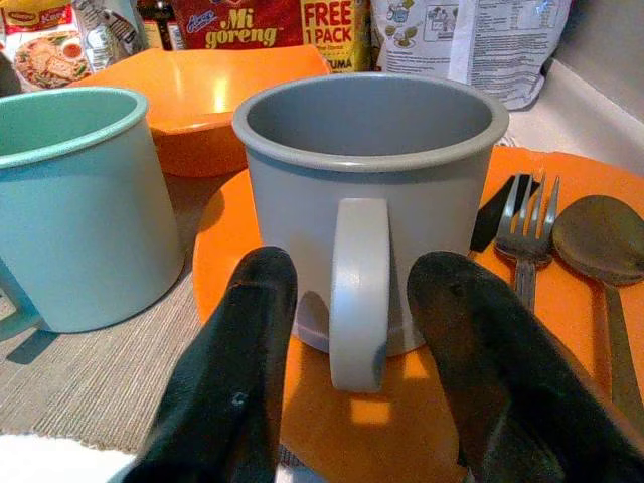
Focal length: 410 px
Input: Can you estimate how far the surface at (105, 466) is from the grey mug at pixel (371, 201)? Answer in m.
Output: 0.110 m.
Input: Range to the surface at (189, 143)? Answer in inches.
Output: 8.6 in.
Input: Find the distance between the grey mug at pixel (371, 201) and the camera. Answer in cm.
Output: 10.4 cm.
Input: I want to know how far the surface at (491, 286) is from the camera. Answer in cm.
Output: 8.1 cm.
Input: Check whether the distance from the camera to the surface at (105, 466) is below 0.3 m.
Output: Yes.
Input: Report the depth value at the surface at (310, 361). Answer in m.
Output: 0.142 m.
